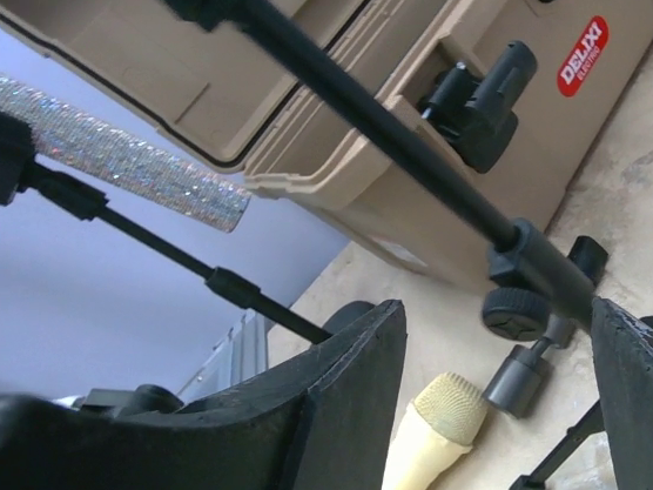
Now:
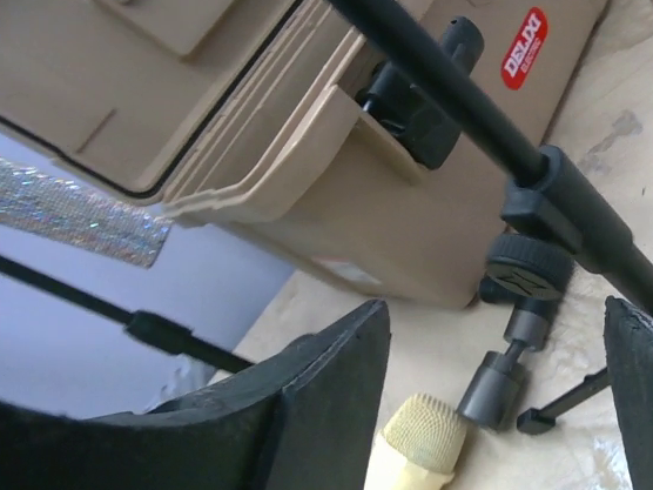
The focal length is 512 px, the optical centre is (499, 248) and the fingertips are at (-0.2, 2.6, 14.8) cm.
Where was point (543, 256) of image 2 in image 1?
[527, 301]
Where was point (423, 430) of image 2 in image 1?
[448, 404]
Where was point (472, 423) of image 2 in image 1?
[494, 406]
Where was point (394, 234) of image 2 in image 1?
[440, 228]
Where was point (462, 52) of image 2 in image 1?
[515, 75]
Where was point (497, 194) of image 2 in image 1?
[541, 195]
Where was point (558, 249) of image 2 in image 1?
[537, 296]
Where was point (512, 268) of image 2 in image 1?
[503, 314]
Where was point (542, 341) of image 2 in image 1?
[566, 340]
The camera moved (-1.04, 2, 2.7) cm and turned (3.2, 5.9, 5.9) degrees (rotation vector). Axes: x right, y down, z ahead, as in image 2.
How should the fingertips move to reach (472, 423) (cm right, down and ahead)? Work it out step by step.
In image 1: (494, 406)
Lens distortion: small
Without the rotation = (494, 406) rotated by (-3.2, -5.9, -5.9) degrees = (459, 441)
Disparity in y = 441 - 423 = 18 px
Pixels from centre = 441 - 248 = 193 px
Depth = (focal length × move down - pixels from centre × move ahead) / disparity = (512 × 2 - 193 × 2.7) / 18 = (1024 - 521.1) / 18 = 502.9 / 18 = 27.9 cm
Right of the camera = (x - centre x) × depth / focal length = (472 - 499) × 27.9 / 512 = -1.5 cm
Down from the camera = (y - centre y) × depth / focal length = (423 - 248) × 27.9 / 512 = 9.5 cm
From the fingertips = (right, down, depth) - fingertips = (-1.5, 9.5, 27.9) - (-0.2, 2.6, 14.8) = (-1.3, 6.9, 13.1) cm
Between the fingers? no
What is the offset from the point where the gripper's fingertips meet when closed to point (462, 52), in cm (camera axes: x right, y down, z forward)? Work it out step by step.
In image 1: (515, 75)
Lens distortion: small
Without the rotation = (515, 75) rotated by (-3.2, -5.9, -5.9) degrees = (446, 108)
Disparity in y = 108 - 52 = 56 px
Pixels from centre = 108 - 248 = -140 px
Depth = (focal length × move down - pixels from centre × move ahead) / disparity = (512 × 2 - (-140) × 2.7) / 56 = (1024 - (-378)) / 56 = 1402 / 56 = 25.0 cm
Right of the camera = (x - centre x) × depth / focal length = (462 - 499) × 25.0 / 512 = -1.8 cm
Down from the camera = (y - centre y) × depth / focal length = (52 - 248) × 25.0 / 512 = -9.6 cm
From the fingertips = (right, down, depth) - fingertips = (-1.8, -9.6, 25.0) - (-0.2, 2.6, 14.8) = (-1.6, -12.2, 10.2) cm
Between the fingers? no
